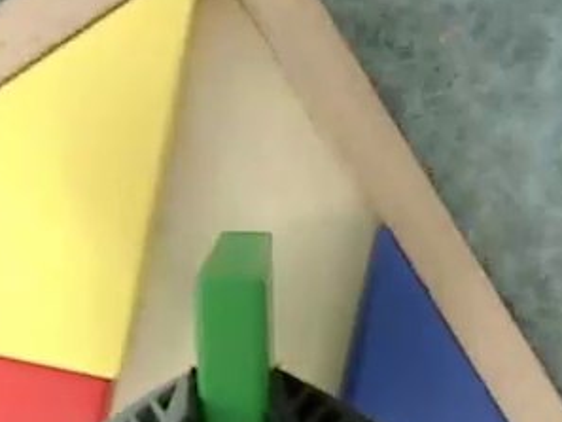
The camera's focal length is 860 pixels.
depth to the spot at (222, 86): 0.116 meters
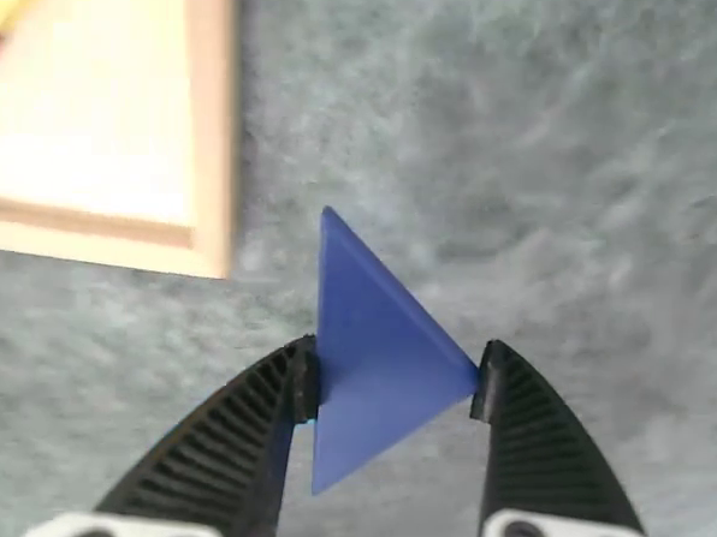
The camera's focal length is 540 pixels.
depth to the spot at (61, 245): 0.165 meters
